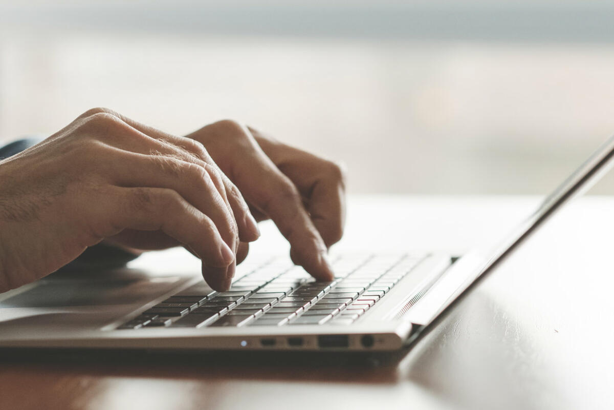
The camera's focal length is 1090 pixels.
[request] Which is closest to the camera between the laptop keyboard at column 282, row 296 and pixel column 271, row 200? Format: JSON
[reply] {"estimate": "laptop keyboard at column 282, row 296"}
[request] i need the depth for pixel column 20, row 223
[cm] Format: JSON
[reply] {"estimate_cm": 62.0}
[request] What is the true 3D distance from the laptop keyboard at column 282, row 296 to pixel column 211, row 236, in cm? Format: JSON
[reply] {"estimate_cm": 5.5}
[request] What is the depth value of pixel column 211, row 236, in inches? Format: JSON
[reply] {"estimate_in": 24.7}
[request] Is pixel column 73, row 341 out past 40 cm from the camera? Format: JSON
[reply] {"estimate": true}
